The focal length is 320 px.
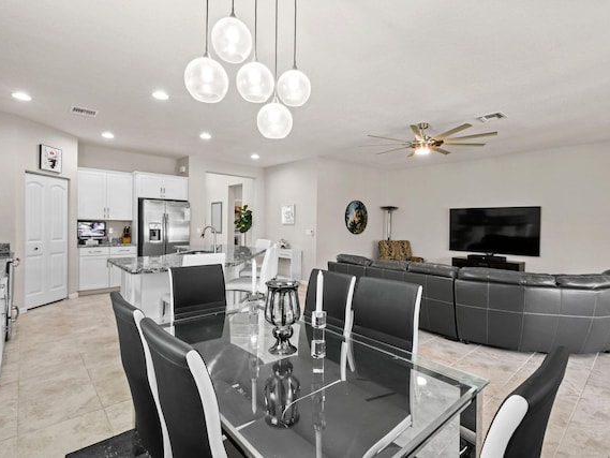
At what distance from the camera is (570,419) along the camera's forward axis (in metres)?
2.20

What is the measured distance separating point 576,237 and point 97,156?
8568 mm

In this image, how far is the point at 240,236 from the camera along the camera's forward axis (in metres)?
9.18

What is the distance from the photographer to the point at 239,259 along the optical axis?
3.68 metres

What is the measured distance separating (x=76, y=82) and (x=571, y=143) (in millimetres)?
7037

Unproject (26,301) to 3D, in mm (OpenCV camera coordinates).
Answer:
(-3886, 1015, 4474)

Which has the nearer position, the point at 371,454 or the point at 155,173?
the point at 371,454

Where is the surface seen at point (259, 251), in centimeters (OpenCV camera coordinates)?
(-64, 32, 460)

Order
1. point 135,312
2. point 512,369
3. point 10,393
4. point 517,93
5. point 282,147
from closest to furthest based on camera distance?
point 135,312, point 10,393, point 512,369, point 517,93, point 282,147

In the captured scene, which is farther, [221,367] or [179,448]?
[221,367]

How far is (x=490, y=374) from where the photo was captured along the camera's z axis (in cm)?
279

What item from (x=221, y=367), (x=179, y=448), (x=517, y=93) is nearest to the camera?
(x=179, y=448)

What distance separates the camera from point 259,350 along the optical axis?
1.71 m

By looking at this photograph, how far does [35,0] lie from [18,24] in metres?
0.39

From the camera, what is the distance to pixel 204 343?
1.77 metres

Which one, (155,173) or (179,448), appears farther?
(155,173)

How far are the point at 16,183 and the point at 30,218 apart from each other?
1.66ft

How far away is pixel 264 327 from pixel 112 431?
1142mm

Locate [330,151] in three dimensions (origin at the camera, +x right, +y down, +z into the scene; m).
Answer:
(0.48, -1.46, 6.13)

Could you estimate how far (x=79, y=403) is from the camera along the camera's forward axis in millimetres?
2304

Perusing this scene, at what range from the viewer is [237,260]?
3583mm

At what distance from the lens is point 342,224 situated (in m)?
7.04

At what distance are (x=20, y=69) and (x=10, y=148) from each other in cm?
189
